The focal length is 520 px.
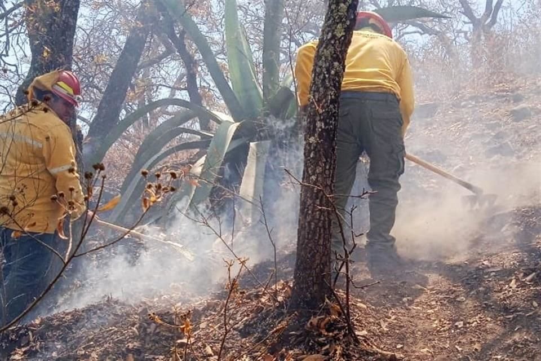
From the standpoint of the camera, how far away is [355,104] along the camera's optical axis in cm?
383

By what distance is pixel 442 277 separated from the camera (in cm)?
338

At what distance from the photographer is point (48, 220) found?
373 cm

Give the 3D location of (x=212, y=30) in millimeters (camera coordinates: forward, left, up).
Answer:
(10016, 1104, 2859)

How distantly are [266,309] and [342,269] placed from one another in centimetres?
85

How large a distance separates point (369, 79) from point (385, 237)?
116cm

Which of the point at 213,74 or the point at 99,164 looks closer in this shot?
the point at 99,164

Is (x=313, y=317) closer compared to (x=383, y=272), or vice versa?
(x=313, y=317)

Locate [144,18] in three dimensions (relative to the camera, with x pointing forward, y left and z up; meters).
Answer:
(7.45, 1.79, 2.30)

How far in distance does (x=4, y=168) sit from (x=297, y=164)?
2.54 m

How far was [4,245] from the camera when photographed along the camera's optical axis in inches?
129

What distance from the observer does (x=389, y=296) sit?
312cm

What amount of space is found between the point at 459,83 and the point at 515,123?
2341 mm

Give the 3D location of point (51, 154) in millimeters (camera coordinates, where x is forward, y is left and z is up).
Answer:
(3727, 1557, 186)

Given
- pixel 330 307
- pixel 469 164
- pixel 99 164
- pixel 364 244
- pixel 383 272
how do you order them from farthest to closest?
pixel 469 164, pixel 364 244, pixel 383 272, pixel 330 307, pixel 99 164

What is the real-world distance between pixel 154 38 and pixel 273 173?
484 cm

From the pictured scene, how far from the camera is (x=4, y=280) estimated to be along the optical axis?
4051 millimetres

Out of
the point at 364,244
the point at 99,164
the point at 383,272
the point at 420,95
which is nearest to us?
the point at 99,164

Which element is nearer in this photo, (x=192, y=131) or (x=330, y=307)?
(x=330, y=307)

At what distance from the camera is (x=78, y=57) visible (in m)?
6.58

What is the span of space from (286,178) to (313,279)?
2473mm

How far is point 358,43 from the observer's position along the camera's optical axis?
3.96 meters

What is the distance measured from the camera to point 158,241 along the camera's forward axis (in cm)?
428
